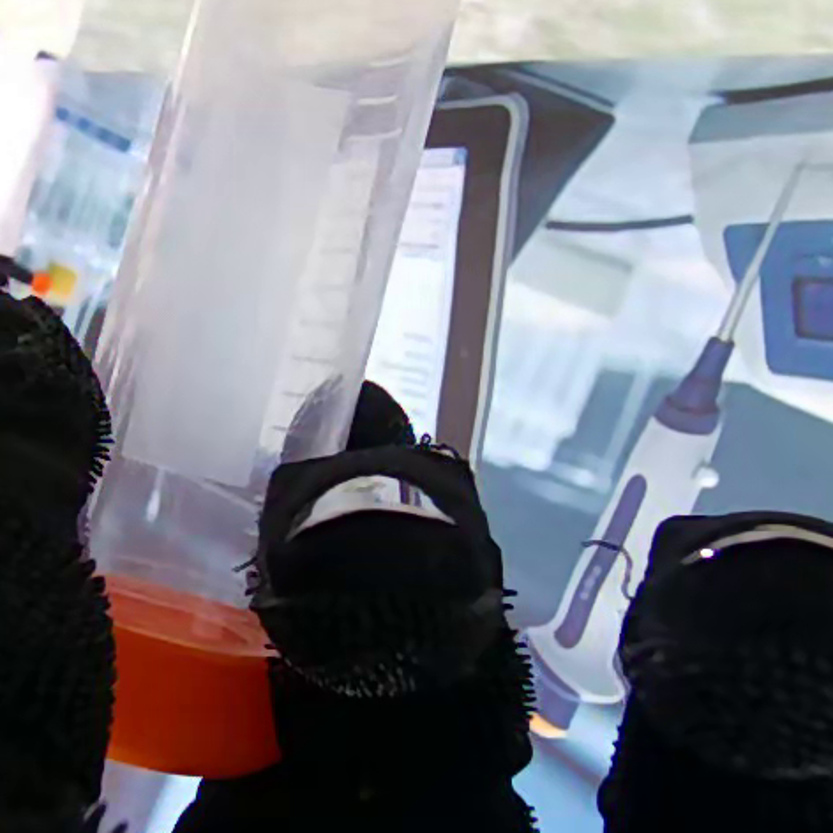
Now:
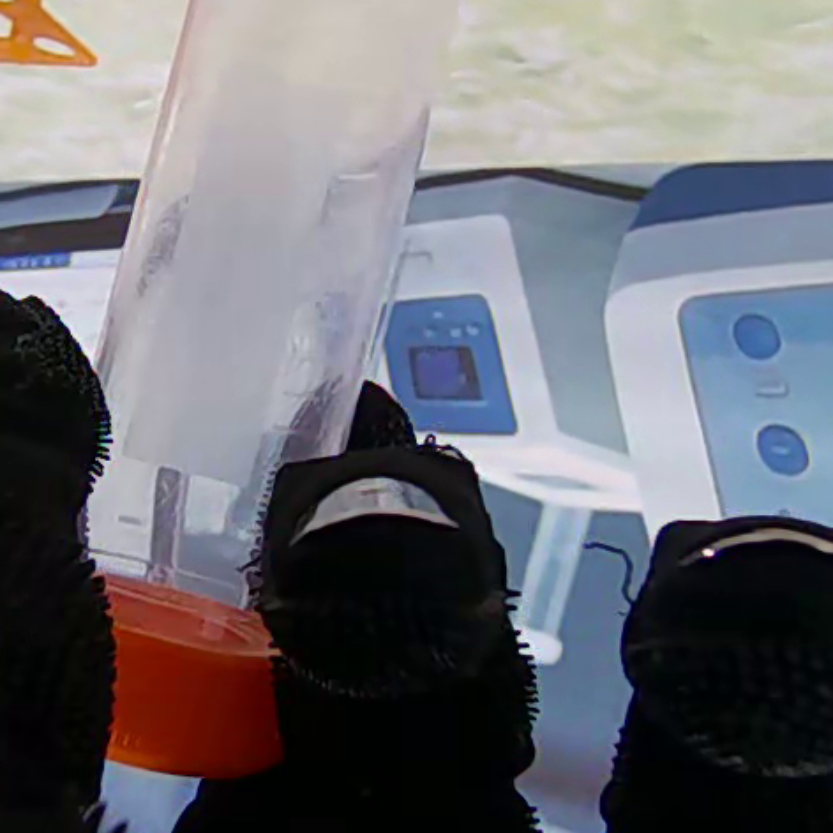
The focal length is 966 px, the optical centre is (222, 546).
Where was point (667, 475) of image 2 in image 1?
out of view
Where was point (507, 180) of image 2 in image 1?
out of view
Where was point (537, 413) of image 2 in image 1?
out of view
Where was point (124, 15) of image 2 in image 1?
out of view
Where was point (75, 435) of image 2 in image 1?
on the gripper
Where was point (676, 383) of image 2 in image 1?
out of view
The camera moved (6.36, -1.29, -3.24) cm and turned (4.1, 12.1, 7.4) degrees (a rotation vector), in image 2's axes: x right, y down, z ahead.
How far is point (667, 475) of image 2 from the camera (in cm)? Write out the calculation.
Same point in image 1: out of view, so can't triangulate
Depth ~ 57.3 cm
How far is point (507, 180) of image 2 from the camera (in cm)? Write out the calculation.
Same point in image 1: out of view, so can't triangulate
Depth ~ 66.8 cm
